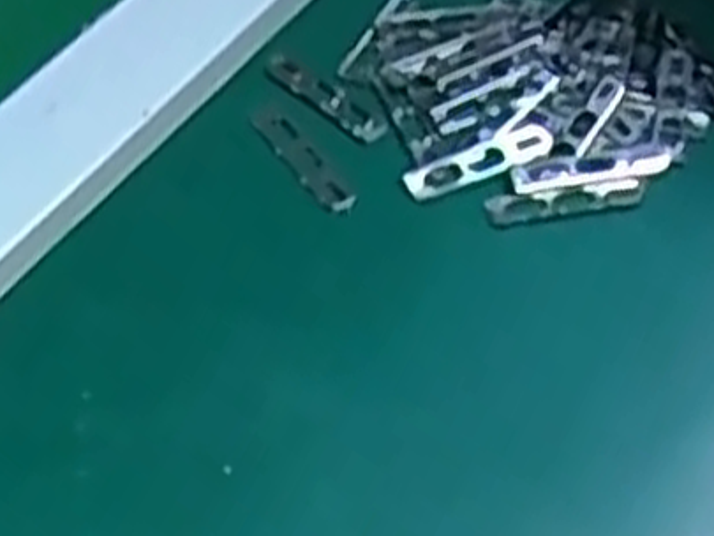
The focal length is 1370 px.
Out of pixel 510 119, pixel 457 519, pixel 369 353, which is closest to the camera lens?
pixel 457 519

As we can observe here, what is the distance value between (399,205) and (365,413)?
6.7cm

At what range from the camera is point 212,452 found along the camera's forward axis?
0.31m

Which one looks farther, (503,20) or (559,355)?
(503,20)

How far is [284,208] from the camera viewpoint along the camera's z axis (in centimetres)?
36.7

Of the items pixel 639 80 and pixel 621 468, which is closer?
pixel 621 468

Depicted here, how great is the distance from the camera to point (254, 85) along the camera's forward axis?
39.7 centimetres

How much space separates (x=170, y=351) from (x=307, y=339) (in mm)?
34

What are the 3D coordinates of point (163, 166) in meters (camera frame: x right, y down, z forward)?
(-0.053, -0.028, 0.377)

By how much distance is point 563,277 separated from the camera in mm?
353

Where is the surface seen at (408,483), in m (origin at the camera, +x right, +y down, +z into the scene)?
(0.012, 0.050, 0.313)

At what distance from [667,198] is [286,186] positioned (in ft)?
0.34

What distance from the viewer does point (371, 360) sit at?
13.27 inches

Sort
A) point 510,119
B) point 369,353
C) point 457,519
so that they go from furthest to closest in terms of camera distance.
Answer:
point 510,119 → point 369,353 → point 457,519

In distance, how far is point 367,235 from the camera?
0.36 m

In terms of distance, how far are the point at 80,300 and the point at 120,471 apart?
56mm

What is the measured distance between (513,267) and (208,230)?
0.263ft

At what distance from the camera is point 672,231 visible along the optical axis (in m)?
0.37

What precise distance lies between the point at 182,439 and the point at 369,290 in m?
0.07

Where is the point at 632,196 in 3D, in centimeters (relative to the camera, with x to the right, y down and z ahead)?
(7.4, -1.9, 37.3)

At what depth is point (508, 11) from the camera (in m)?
0.42

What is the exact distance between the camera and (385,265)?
354mm

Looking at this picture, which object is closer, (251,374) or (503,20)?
(251,374)
